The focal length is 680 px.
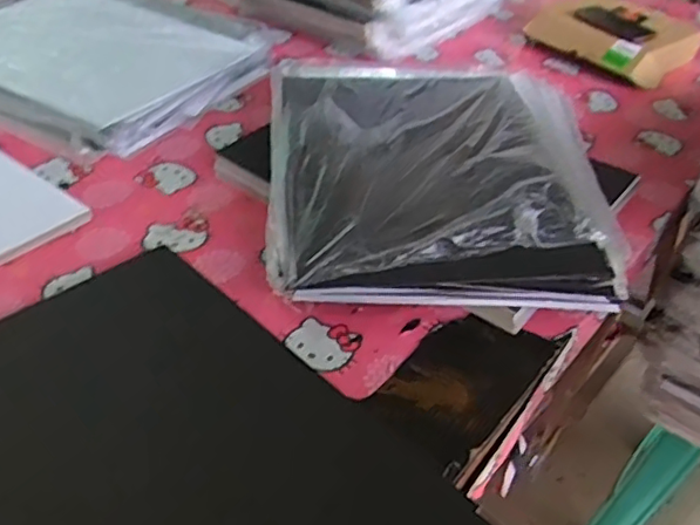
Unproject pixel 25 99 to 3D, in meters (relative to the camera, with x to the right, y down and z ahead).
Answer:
(-0.553, -0.279, 1.205)

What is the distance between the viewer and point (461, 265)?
81.9 centimetres

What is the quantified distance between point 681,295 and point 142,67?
40.68 inches

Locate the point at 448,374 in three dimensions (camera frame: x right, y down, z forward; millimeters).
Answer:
(112, 127, 772)

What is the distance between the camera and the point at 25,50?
4.245 ft

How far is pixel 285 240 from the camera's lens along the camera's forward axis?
0.826 meters

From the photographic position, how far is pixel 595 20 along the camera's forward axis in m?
1.499

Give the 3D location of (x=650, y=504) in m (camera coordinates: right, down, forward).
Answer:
(0.648, 0.523, 1.439)

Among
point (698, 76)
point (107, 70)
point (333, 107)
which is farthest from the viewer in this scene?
point (698, 76)

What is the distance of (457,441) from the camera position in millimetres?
695

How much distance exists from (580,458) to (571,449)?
3.5cm

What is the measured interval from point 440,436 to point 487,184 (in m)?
0.347

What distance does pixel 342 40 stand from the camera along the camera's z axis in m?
1.419

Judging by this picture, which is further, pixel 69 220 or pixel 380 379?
pixel 69 220

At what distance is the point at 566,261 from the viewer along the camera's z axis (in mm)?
830

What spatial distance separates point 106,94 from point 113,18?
20.6 centimetres

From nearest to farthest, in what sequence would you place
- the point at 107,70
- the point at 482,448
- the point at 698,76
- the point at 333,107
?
the point at 482,448, the point at 333,107, the point at 107,70, the point at 698,76

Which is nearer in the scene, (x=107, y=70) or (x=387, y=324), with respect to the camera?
(x=387, y=324)

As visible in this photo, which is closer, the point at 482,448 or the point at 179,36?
the point at 482,448

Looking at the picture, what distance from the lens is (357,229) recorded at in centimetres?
85.4

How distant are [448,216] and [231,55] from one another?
2.124ft

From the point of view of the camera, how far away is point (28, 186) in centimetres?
100.5

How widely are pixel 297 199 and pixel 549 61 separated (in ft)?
2.759
